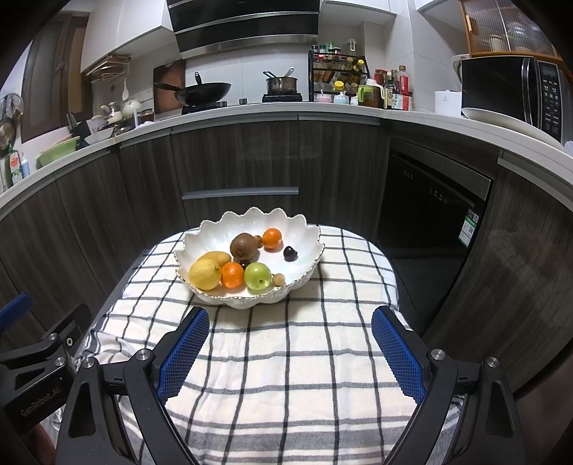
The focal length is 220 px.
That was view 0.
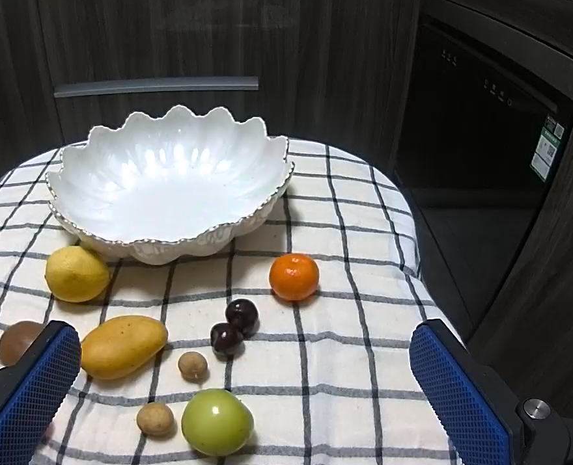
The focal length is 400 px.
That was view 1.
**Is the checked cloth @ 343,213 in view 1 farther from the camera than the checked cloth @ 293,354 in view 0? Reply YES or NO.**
YES

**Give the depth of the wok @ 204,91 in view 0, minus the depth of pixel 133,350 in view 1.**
576 mm

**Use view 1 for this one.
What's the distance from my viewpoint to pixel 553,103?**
442 mm

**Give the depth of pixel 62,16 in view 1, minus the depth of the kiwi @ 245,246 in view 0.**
382 mm

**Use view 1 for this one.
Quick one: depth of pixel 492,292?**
638 mm

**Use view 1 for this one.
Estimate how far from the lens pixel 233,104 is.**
1029 mm

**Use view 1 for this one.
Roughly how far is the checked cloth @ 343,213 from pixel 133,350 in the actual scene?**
293 mm

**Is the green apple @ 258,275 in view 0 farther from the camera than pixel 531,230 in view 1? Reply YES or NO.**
NO

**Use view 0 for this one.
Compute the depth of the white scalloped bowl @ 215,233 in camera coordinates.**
491 mm

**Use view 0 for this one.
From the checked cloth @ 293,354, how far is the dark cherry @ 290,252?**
211 mm

